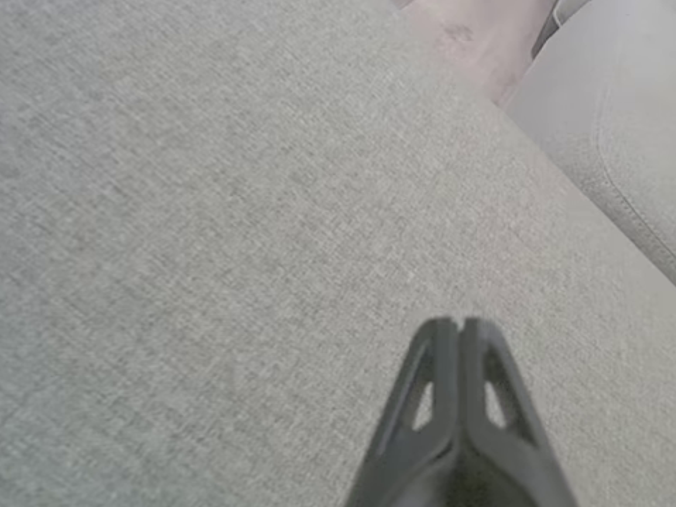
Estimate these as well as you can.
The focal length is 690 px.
Q: What depth does the camera see the spot at pixel (647, 31) at?
A: 1039 millimetres
Q: Need the farther of the spot at pixel (349, 345) and the spot at pixel (466, 99) from the camera.
A: the spot at pixel (466, 99)
Q: Which is further into the scene, the spot at pixel (188, 428) or the spot at pixel (418, 147)?
A: the spot at pixel (418, 147)
